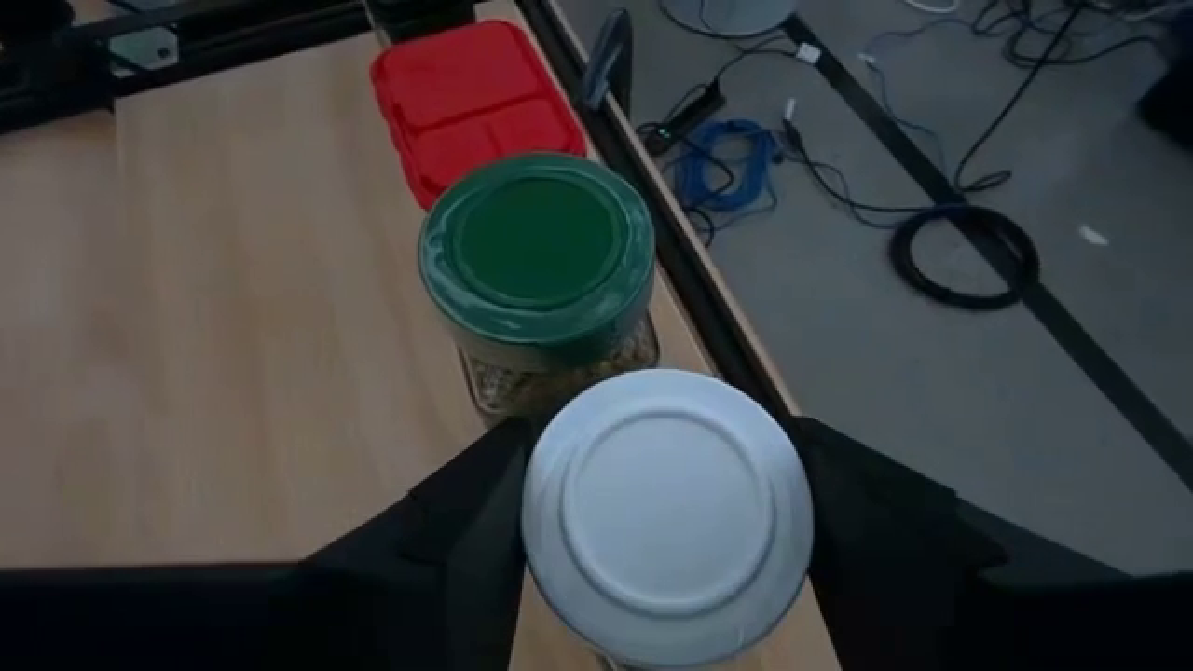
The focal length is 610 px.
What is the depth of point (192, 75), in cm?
49.6
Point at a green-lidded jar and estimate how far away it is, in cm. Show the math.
Position in the image: (535, 241)
Edge pixels: (420, 261), (653, 261)
Size in pixels = 653 - 420 = 233 px
Actual size ≈ 4.4 cm
Depth = focal length × actual size / size in pixels = 610 × 4.4 / 233 = 11.5 cm
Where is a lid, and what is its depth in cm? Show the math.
Position in the image: (474, 109)
Edge pixels: (392, 133), (551, 78)
Size in pixels = √((551 - 392)² + (133 - 78)²) = 168 px
Actual size ≈ 4.7 cm
Depth = focal length × actual size / size in pixels = 610 × 4.7 / 168 = 17.1 cm
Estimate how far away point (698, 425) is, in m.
0.097
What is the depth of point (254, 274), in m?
0.241
